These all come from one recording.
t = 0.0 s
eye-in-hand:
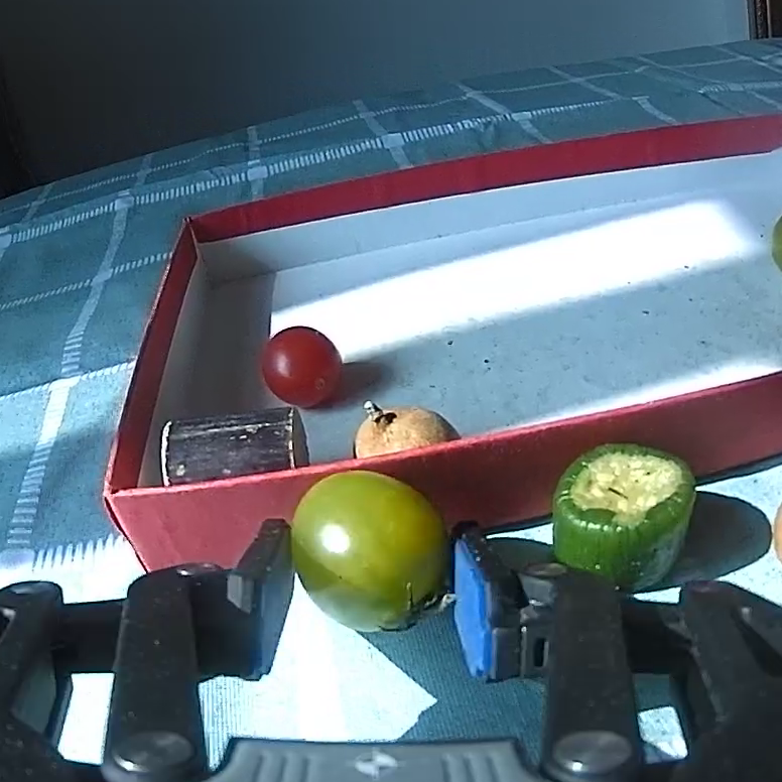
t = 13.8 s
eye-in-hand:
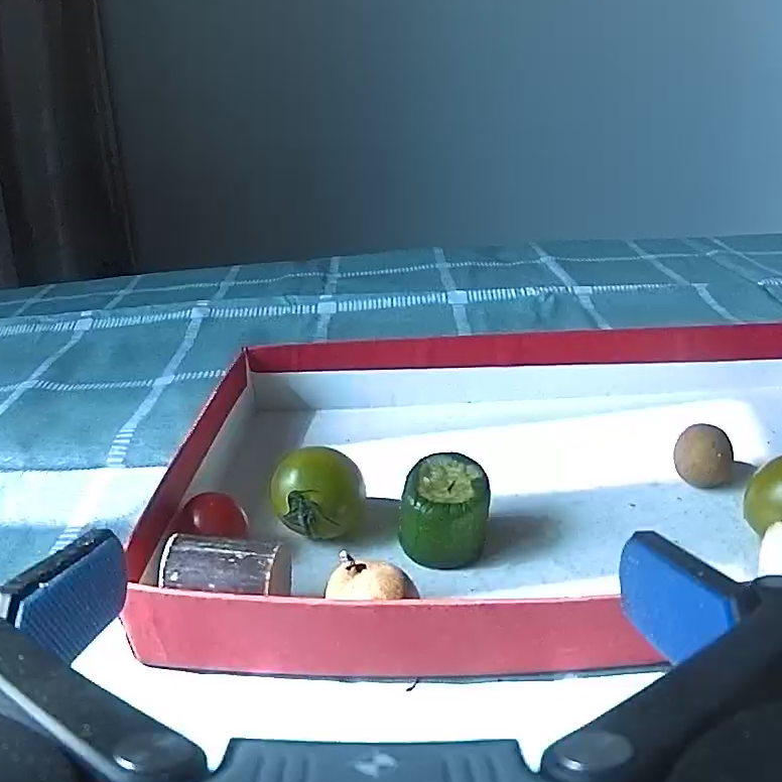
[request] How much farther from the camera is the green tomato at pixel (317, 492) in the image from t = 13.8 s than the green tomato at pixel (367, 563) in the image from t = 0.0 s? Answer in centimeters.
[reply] 12.7 cm.
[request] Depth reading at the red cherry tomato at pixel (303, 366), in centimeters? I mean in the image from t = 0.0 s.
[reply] Approximately 23.5 cm.
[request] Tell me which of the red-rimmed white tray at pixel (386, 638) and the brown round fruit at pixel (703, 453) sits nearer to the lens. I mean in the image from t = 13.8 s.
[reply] The red-rimmed white tray.
